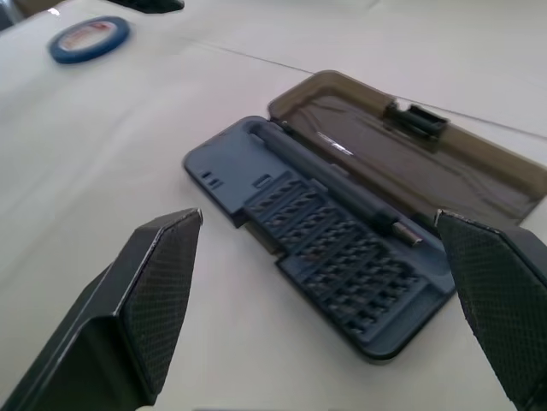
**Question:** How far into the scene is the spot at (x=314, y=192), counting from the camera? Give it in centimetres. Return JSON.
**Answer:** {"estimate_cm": 22.8}

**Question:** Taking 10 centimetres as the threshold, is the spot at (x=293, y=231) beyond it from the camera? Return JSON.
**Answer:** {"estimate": true}

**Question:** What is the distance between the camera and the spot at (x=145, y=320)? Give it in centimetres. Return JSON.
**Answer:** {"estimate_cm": 6.4}

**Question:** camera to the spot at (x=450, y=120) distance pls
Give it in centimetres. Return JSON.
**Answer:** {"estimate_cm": 28.3}

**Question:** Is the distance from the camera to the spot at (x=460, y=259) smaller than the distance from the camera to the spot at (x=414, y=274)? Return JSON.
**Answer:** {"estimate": true}

